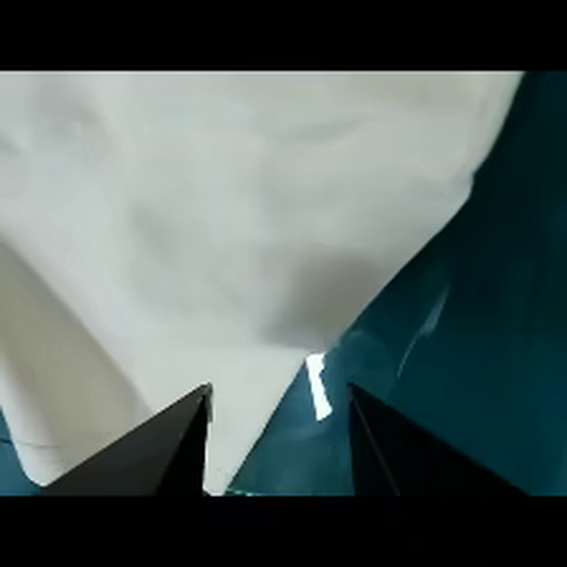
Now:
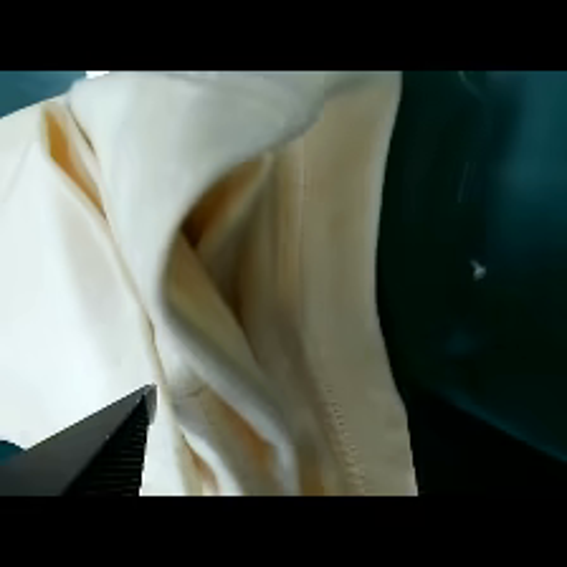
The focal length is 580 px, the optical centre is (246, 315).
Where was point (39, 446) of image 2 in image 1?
on the gripper
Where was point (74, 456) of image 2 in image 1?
on the gripper
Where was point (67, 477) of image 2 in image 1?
on the gripper
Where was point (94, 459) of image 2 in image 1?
on the gripper
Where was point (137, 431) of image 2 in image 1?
on the gripper
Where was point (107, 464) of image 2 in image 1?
on the gripper
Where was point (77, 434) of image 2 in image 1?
on the gripper
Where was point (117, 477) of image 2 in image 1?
on the gripper
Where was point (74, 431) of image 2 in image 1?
on the gripper
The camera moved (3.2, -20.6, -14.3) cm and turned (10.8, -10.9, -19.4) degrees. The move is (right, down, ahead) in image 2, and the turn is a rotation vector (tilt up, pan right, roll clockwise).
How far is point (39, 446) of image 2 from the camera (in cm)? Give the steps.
Match in image 1: it moves with the camera, so can't triangulate
Estimated depth ≈ 12.3 cm
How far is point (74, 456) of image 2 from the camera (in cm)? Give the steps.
Match in image 1: it moves with the camera, so can't triangulate
Estimated depth ≈ 11.9 cm
